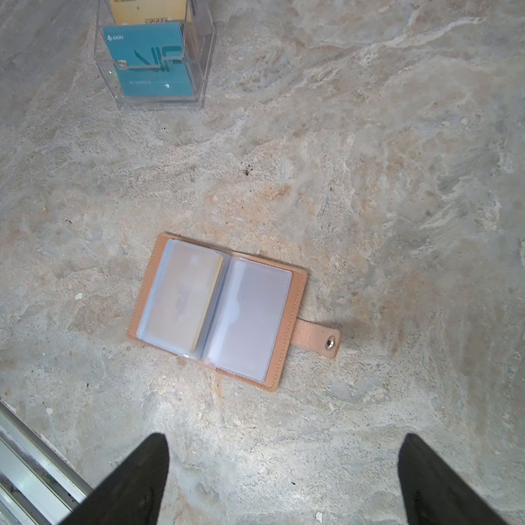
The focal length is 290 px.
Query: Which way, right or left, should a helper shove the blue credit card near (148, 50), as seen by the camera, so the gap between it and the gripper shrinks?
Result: right
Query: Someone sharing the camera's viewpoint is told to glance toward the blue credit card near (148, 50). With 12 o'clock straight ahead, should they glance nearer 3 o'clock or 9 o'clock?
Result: 9 o'clock
